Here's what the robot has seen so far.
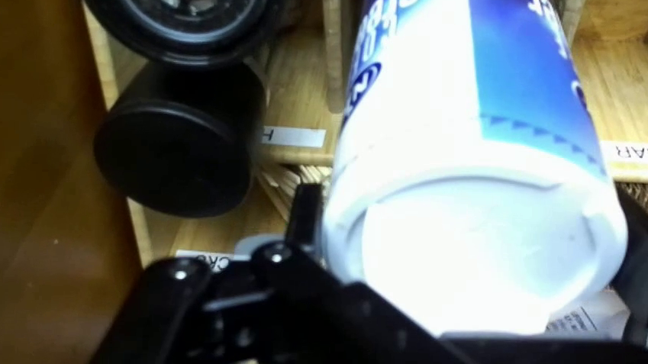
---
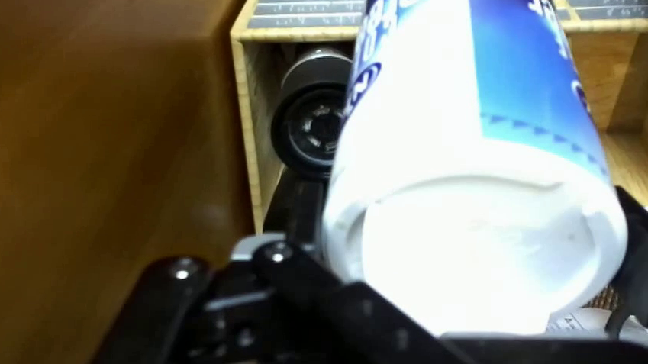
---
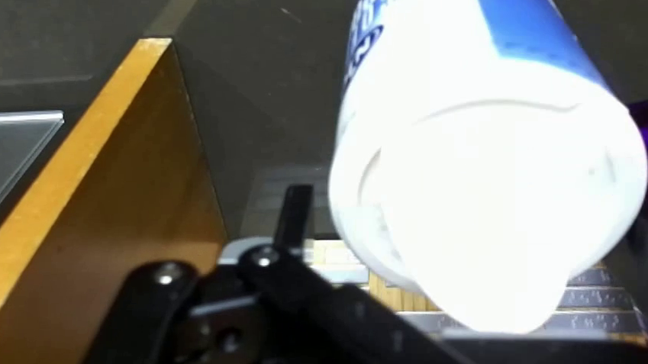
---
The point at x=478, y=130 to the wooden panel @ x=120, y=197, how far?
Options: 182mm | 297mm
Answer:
182mm
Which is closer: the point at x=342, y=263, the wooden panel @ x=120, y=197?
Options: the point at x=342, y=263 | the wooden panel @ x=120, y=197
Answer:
the wooden panel @ x=120, y=197
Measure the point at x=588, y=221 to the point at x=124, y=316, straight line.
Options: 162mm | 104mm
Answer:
104mm
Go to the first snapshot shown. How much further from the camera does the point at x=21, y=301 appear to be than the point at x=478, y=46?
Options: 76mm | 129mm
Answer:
76mm
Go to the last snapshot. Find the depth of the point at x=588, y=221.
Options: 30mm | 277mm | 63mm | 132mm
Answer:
132mm
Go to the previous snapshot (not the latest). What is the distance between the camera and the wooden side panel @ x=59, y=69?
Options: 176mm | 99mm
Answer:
176mm
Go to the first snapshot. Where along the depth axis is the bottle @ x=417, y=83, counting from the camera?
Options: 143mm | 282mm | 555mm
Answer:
143mm
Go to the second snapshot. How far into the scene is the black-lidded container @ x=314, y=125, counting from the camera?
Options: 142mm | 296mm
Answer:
296mm
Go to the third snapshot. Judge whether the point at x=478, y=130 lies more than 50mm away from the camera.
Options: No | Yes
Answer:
Yes
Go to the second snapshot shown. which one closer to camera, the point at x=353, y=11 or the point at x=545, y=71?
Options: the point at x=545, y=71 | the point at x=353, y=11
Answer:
the point at x=545, y=71
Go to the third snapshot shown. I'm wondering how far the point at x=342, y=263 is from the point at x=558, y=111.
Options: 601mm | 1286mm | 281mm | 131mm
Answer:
281mm
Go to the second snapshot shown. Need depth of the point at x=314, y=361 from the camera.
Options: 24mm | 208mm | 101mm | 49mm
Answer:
101mm
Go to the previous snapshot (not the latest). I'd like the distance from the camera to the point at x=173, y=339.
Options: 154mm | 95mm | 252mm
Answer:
95mm
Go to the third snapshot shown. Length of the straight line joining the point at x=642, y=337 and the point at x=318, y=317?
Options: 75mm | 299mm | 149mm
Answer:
299mm
